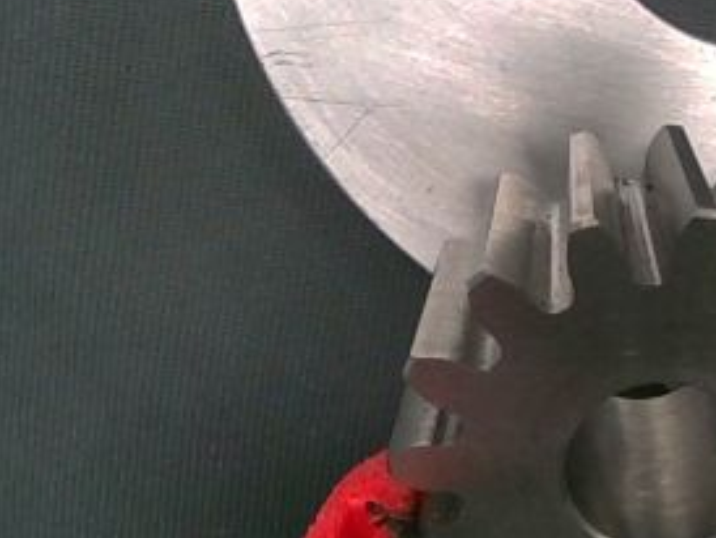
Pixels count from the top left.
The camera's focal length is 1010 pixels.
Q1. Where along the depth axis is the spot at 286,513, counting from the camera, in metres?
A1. 0.151 m

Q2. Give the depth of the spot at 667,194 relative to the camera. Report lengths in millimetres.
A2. 76 mm

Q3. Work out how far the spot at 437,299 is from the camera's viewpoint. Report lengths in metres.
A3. 0.083 m

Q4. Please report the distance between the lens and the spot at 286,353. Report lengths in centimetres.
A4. 14.4 cm

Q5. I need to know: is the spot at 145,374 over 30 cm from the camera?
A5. No

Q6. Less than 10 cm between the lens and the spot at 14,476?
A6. No

